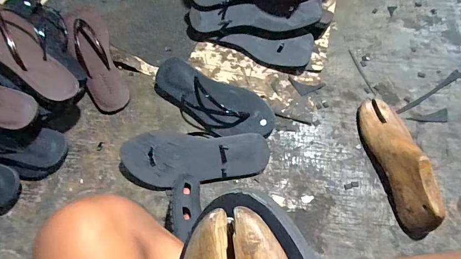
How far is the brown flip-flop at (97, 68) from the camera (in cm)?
66.0
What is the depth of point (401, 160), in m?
0.491
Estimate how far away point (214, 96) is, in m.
0.587
